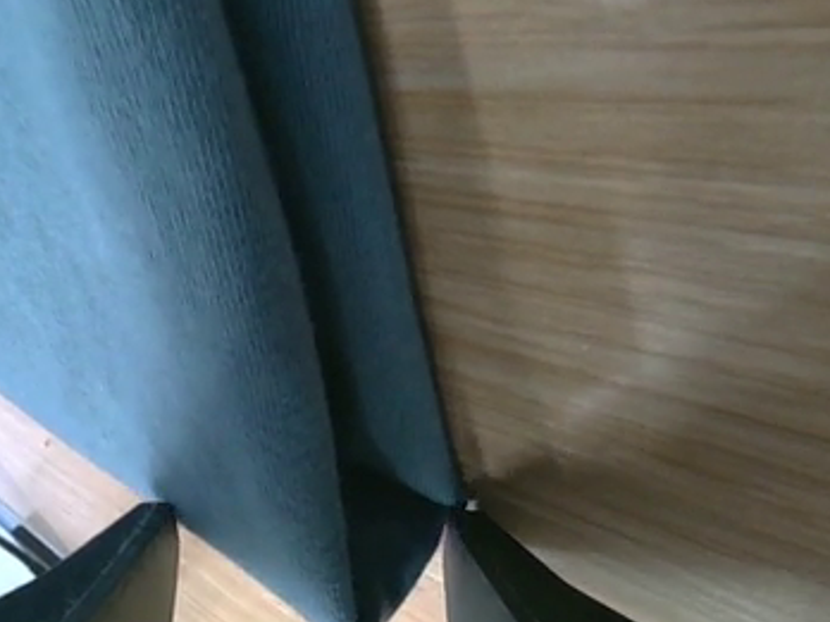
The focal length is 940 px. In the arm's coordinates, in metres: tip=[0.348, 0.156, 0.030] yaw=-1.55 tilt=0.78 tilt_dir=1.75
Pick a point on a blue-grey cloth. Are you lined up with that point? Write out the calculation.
Blue-grey cloth: at (63, 65)
Where the gripper would land if lowered vertically: (305, 521)
Gap right in the picture ≈ -0.029 m
Gap up in the picture ≈ 0.073 m
Picture right, in the arm's axes = (cos(yaw), sin(yaw)) = (cos(-1.55), sin(-1.55)) = (0.021, -1.000)
Picture up, in the arm's axes = (-sin(yaw), cos(yaw)) = (1.000, 0.021)
Move = gap right × picture right + gap up × picture up = -0.029 × (0.021, -1.000) + 0.073 × (1.000, 0.021) = (0.072, 0.031) m
New position = tip + move = (0.348, 0.156) + (0.072, 0.031) = (0.420, 0.187) m
Distance to move = √(0.072² + 0.031²) = 0.078 m
Lined up (within 0.02 m)? 0.078 ≥ 0.02, so no
